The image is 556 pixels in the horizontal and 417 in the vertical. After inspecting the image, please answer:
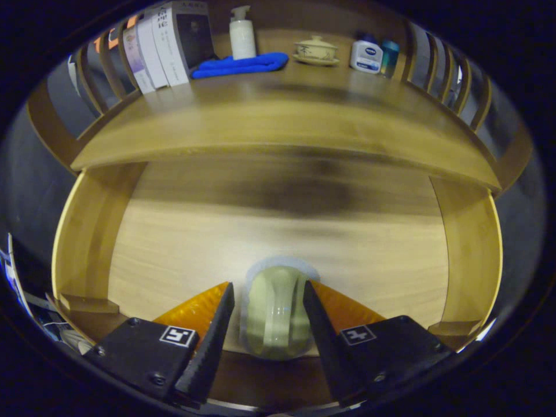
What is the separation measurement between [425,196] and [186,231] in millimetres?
356

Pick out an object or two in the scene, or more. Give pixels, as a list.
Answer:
- folded blue cloth [242,63]
- pale green ceramic cup [277,318]
- saucer [316,62]
- drawer [88,231]
- white pump bottle [242,35]

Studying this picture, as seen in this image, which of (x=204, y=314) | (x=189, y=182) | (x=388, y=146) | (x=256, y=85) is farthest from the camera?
(x=189, y=182)

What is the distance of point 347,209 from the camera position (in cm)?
21.8

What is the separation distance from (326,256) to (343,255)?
19 millimetres

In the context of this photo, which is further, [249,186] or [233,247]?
[249,186]

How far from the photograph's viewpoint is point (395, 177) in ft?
0.80

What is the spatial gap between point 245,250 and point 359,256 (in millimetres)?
127

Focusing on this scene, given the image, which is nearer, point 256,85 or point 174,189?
point 256,85

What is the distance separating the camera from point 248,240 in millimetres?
202

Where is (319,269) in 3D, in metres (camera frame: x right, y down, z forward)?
(0.045, 0.073, 0.183)

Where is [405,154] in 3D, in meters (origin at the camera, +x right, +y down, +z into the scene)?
(0.093, -0.045, 0.107)

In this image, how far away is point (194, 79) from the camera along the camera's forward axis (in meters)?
0.20

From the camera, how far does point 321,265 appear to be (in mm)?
185

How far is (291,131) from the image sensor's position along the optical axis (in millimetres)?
114

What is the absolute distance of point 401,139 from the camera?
11.5cm

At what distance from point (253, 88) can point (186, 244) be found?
0.715 ft

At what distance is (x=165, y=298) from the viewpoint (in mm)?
161
